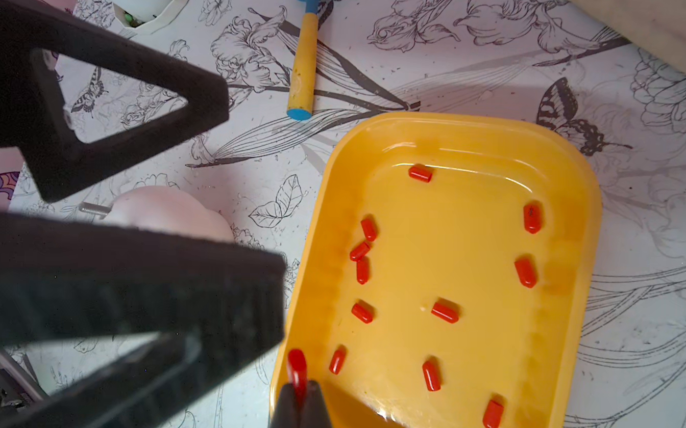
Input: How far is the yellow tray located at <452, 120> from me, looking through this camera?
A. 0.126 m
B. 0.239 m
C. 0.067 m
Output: B.
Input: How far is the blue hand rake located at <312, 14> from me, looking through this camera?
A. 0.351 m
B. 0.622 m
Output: A.
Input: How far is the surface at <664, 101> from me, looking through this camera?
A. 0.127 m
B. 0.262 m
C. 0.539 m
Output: B.
